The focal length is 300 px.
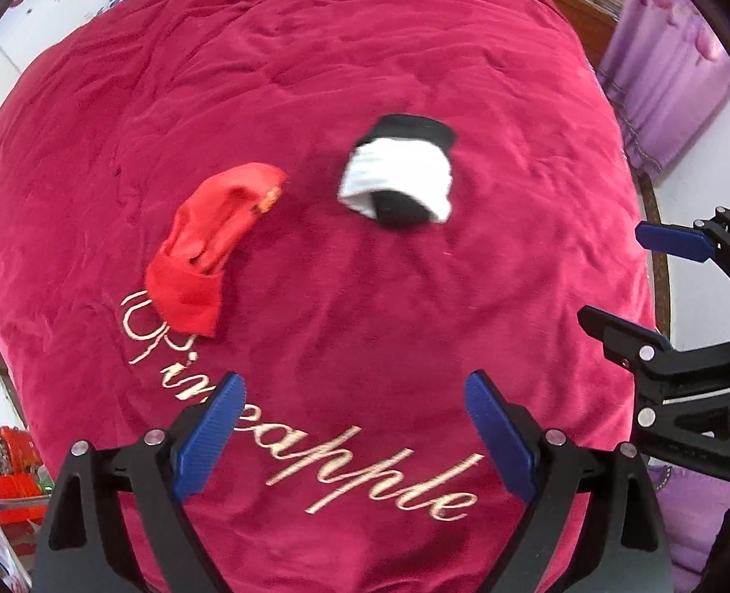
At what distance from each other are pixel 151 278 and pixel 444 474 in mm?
232

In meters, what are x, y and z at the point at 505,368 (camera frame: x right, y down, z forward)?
(0.086, 0.044, 0.165)

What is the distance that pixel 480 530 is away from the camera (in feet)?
0.443

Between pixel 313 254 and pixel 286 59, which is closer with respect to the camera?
pixel 313 254

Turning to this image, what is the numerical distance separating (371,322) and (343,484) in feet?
0.335

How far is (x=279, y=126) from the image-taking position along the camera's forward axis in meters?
0.230

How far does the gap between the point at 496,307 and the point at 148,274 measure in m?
0.236

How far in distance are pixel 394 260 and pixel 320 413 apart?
0.105m

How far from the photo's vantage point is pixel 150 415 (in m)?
0.171

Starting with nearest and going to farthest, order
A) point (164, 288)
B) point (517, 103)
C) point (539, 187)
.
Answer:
point (164, 288)
point (539, 187)
point (517, 103)

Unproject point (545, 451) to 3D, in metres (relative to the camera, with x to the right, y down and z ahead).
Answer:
(0.051, 0.043, 0.064)

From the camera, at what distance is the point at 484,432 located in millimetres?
93

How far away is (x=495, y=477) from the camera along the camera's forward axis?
0.148m

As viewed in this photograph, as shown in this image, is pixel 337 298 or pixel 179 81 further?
pixel 179 81

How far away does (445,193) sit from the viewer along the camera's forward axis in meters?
0.174

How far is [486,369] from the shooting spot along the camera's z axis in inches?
6.52

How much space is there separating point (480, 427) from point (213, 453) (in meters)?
0.093

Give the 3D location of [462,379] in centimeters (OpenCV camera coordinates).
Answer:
(5.8, 4.9, 16.6)

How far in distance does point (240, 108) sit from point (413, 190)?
8.59 inches

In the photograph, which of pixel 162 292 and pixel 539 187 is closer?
pixel 162 292

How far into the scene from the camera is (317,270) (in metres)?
0.190

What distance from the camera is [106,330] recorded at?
19.1 cm

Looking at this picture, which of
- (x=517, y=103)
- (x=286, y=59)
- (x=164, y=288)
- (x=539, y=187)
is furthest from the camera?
(x=286, y=59)
